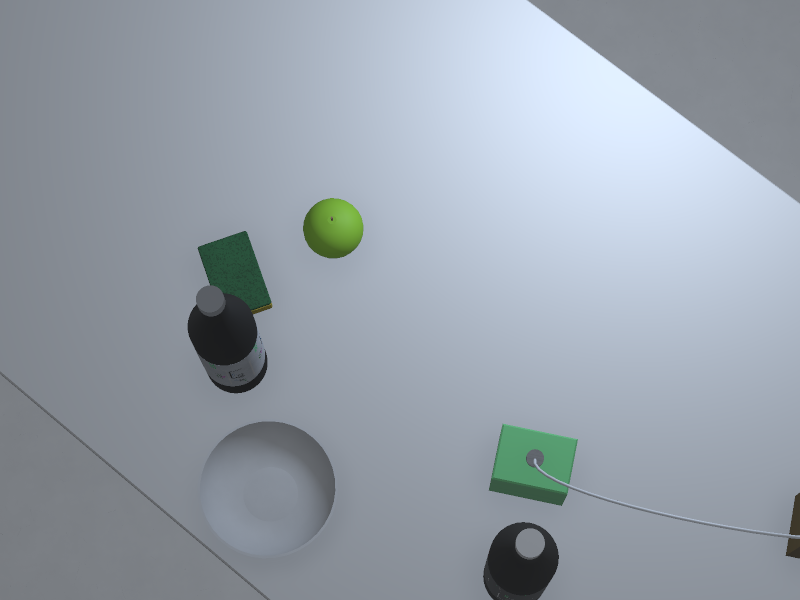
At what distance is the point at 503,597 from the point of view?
2.072 m

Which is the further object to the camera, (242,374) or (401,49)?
(401,49)

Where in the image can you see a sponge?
(236, 270)

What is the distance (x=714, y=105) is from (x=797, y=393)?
1024 mm

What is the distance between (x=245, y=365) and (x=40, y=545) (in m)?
0.984

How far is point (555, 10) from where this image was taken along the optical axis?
3184 mm

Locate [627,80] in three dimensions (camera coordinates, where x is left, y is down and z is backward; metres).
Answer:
(-0.291, -0.281, -2.325)

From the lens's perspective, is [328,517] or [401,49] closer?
[328,517]

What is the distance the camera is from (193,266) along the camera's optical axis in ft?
7.433

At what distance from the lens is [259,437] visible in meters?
2.186

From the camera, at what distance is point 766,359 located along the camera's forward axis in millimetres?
2228

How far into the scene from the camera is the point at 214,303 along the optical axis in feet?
6.368

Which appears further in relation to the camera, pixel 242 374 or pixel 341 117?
pixel 341 117

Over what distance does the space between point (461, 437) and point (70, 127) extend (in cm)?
63.7

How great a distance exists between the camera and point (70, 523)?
295.6 cm

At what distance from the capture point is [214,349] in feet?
6.664

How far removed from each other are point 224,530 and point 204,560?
0.806m

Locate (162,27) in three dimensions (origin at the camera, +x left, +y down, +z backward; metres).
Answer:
(0.307, -0.352, -2.350)
